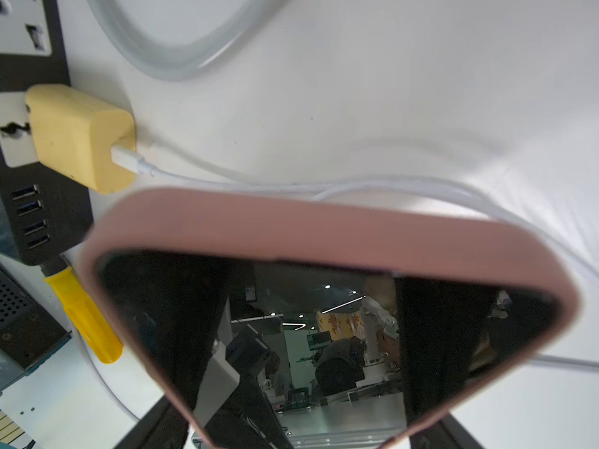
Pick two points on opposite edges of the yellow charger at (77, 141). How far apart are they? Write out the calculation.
Physical size ≈ 4.4 cm
Edges: (64, 175), (96, 98)
Size in the image = √((96 − 64)² + (175 − 98)²) = 83 px
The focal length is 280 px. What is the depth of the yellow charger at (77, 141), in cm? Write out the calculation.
Distance = focal length × physical size ÷ size in the image = 280 × 4.4 ÷ 83 = 14.8 cm
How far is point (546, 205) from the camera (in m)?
0.112
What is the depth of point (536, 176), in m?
0.109
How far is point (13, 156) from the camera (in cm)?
14.8
